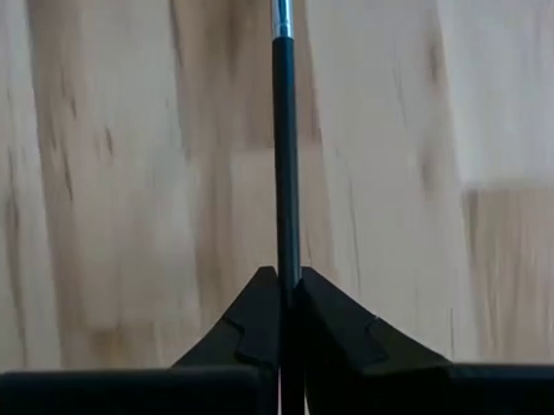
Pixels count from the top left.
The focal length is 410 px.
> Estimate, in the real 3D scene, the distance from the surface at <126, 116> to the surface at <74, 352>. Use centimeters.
7.4cm
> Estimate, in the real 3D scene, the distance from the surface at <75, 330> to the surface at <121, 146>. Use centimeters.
5.8cm
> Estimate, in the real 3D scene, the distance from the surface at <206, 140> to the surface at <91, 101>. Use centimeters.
3.7cm
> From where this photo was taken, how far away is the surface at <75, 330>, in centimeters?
11.8cm
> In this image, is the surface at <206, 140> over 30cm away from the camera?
no
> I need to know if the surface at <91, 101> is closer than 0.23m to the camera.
yes
